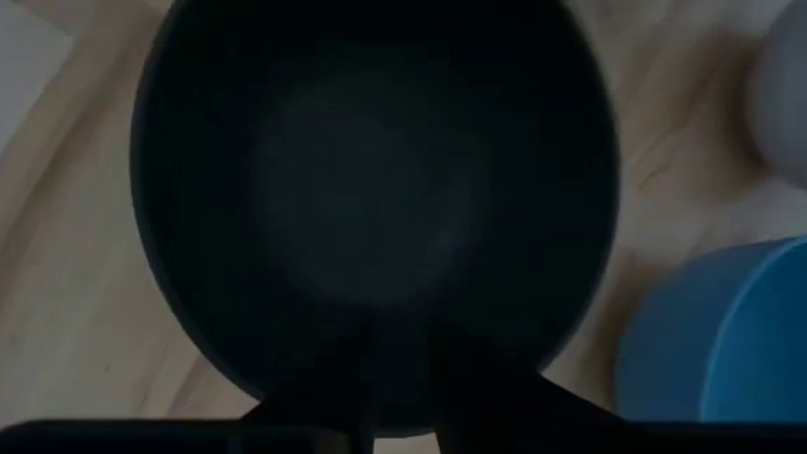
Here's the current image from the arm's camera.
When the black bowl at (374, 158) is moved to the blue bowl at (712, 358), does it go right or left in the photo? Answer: Right
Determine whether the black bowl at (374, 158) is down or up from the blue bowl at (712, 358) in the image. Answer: Up
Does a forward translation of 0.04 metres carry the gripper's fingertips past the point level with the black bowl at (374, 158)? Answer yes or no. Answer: No
